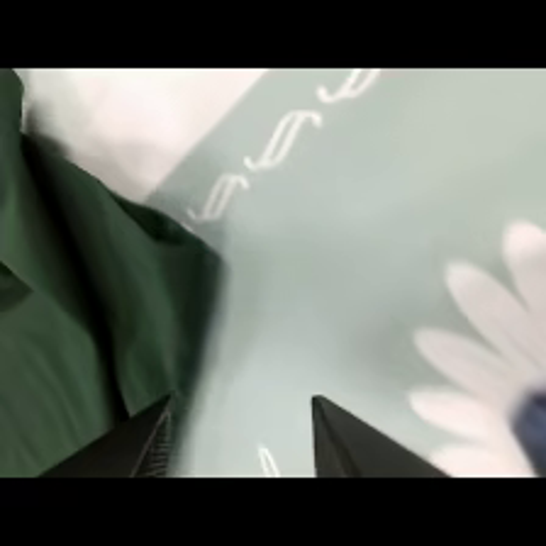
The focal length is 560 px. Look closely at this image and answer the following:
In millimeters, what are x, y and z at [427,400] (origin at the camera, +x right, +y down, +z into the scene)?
(62, 32, 182)

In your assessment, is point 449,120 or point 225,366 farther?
point 225,366

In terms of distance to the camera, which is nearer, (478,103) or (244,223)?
(478,103)

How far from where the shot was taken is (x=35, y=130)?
27.5 cm

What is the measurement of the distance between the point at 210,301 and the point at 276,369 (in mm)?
40

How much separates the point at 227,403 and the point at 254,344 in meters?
0.04

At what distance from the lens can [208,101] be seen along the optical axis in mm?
197

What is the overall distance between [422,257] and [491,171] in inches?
1.20

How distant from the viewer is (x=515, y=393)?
0.16m

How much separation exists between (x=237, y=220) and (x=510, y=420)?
0.11 metres

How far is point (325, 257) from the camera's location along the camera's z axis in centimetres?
18.7

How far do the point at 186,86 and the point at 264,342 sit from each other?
100mm

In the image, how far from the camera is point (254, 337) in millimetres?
223

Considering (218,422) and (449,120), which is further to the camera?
(218,422)

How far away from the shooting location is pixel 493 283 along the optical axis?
0.509ft

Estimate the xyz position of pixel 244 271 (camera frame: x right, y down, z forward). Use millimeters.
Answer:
(3, -12, 214)

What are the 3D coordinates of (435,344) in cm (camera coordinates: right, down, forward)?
(6.1, 1.3, 17.3)

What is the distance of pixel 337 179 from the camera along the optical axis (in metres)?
0.17

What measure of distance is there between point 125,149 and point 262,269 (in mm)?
81

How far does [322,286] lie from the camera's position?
0.19 metres

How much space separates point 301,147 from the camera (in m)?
0.18
